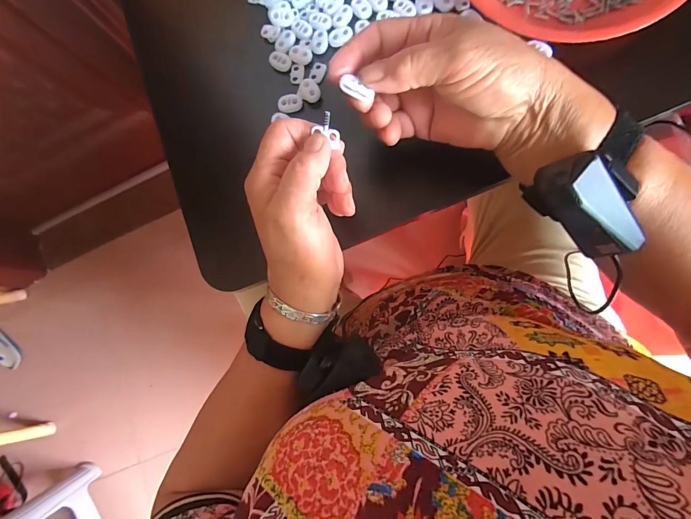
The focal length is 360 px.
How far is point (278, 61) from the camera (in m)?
0.327
